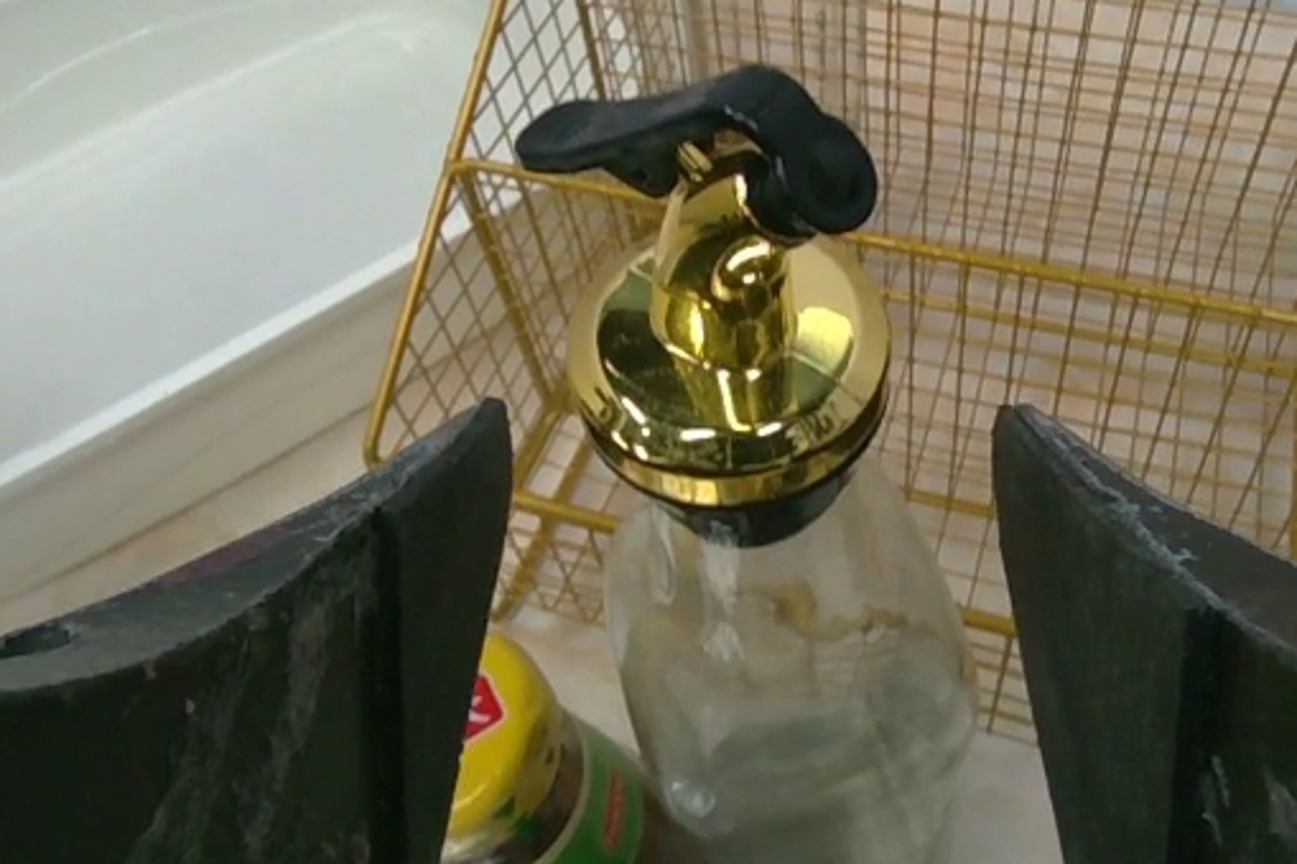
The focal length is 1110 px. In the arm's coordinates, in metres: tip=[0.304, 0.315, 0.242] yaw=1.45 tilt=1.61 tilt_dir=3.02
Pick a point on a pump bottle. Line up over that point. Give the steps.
Pump bottle: at (781, 640)
Spot straight below the gripper: below the picture
Offset right in the picture ≈ 0.003 m
Offset up in the picture ≈ -0.023 m, after correcting for the viewing angle (in raw pixels, the point is above the landing spot)
Picture right, in the arm's axes = (cos(yaw), sin(yaw)) = (cos(1.45), sin(1.45)) = (0.121, 0.993)
Picture up, in the arm's axes = (-sin(yaw), cos(yaw)) = (-0.993, 0.121)
Move = offset right × picture right + offset up × picture up = 0.003 × (0.121, 0.993) + (-0.023) × (-0.993, 0.121) = (0.023, 0.000) m
Goal = tip + move = (0.304, 0.315) + (0.023, 0.000) = (0.327, 0.315) m
Distance to move = √(0.023² + 0.000²) = 0.023 m
Lined up before the move (within 0.02 m)? 0.023 ≥ 0.02, so no
